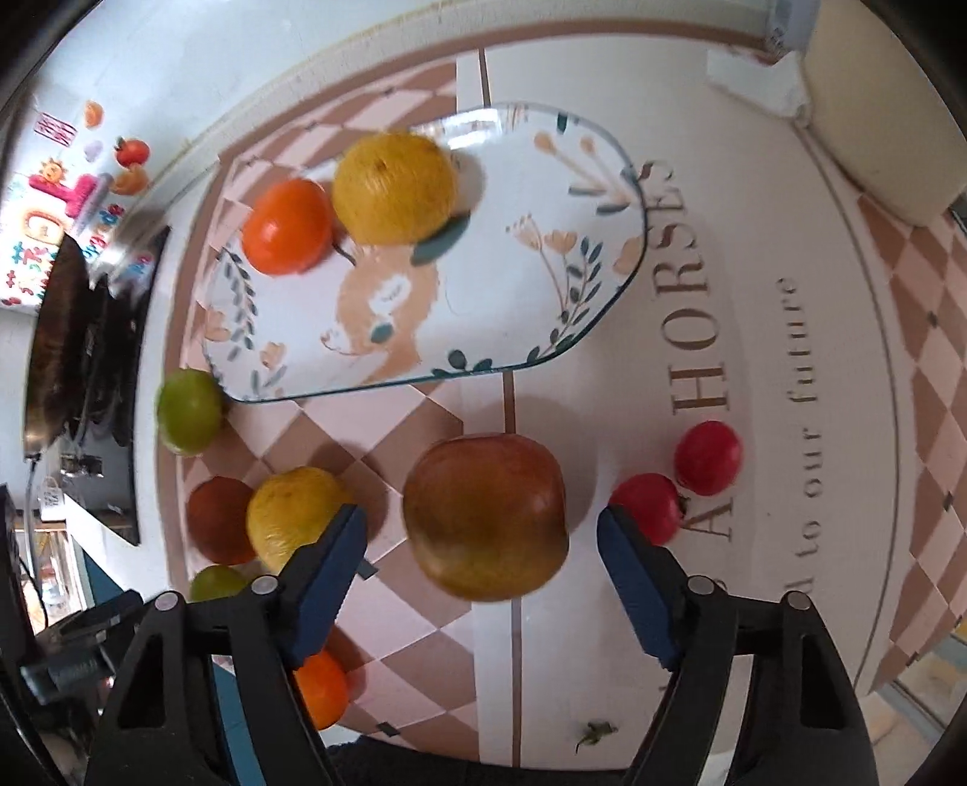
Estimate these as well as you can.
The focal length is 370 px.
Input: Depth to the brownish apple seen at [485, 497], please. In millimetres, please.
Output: 110 millimetres
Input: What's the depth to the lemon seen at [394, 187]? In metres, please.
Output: 0.133 metres
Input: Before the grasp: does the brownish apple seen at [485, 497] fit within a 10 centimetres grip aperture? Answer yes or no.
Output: yes
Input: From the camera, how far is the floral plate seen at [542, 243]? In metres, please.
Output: 0.164 metres
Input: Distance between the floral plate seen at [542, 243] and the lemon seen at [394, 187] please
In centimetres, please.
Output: 7.4 centimetres
